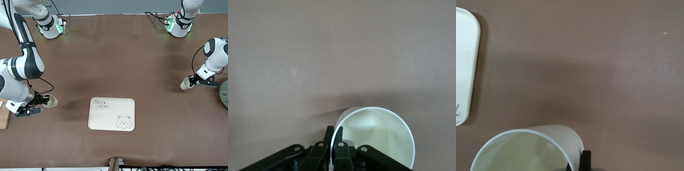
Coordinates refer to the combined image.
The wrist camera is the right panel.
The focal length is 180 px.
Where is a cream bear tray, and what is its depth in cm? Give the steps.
Pixel: (457, 71)
Opposite edges: (461, 8), (461, 123)
Size in the image = 123 − 8 = 115 px
Physical size ≈ 21.2 cm
Depth = focal length × physical size / size in the image = 180 × 21.2 / 115 = 33.2 cm
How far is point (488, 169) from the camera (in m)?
0.137
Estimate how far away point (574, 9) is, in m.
0.311
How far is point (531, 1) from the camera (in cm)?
31.3
